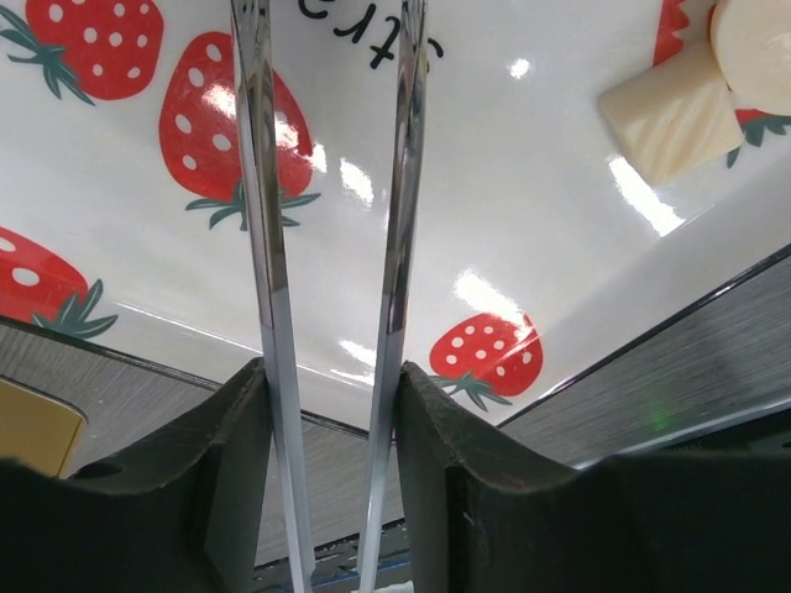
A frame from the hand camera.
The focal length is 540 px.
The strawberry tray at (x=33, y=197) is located 5 inches from the end effector's fingertips.
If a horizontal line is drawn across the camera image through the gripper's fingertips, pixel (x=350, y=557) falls below it.
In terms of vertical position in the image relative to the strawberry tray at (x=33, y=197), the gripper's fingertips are further down.
